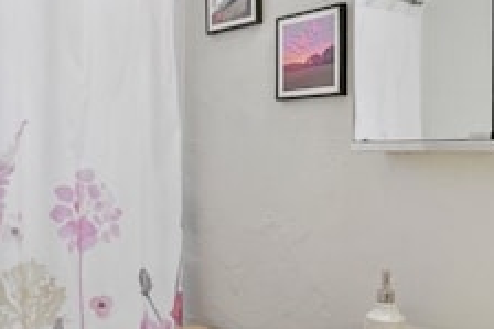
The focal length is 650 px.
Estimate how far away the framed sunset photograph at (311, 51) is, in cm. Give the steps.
Edge pixels: (310, 9), (310, 98)
Physical span ~ 21.3 cm
Apparent span = 98 - 9 = 89 px
Distance from the camera = focal length * physical span / apparent span = 650 * 21.3 / 89 = 155.6 cm
